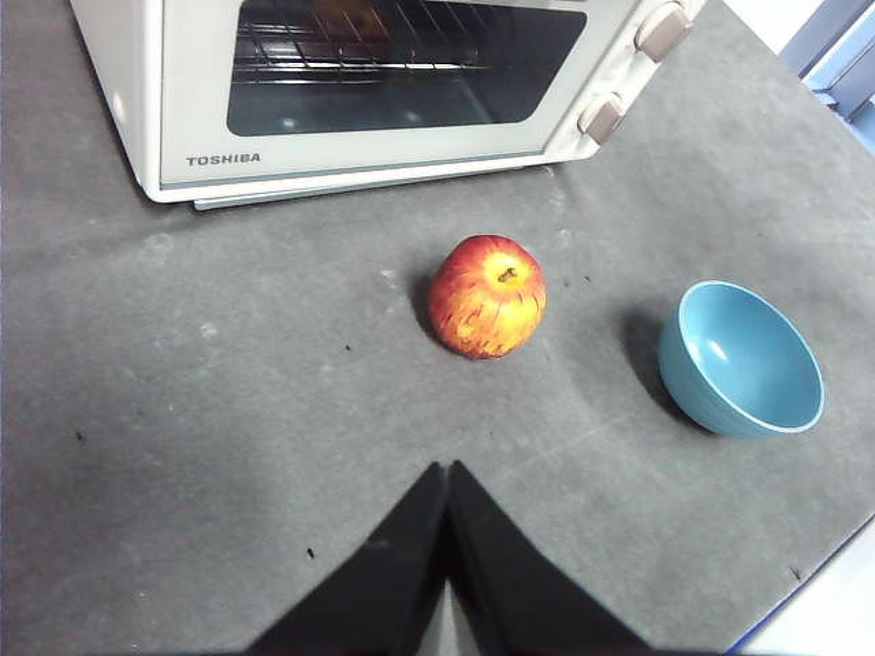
Is the apple on the gripper's line, within 3 cm? Answer yes or no.
Answer:
No.
distance left right from fingers to the bowl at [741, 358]?
Answer:
22.9 cm to the right, more or less.
How far does the hand have to reach forward to get level with the bowl?
Answer:
I'd say 34.6 cm.
